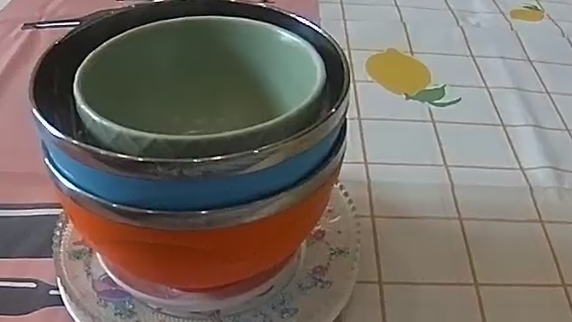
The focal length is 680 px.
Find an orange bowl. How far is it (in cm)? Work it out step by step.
Location: (202, 256)
Edges: (90, 244), (317, 221)
Apparent span = sqrt((317 - 90)**2 + (244 - 221)**2) = 228 px
Actual span ~ 8.9 cm
Depth = focal length * actual span / apparent span = 680 * 8.9 / 228 = 26.5 cm
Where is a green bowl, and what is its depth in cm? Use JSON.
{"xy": [191, 85], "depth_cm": 28.3}
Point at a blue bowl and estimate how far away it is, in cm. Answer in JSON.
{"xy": [112, 187], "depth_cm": 23.1}
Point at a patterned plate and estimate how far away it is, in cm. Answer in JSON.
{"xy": [286, 317], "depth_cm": 28.6}
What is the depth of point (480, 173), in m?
0.372
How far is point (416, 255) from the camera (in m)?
0.329
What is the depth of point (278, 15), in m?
0.280
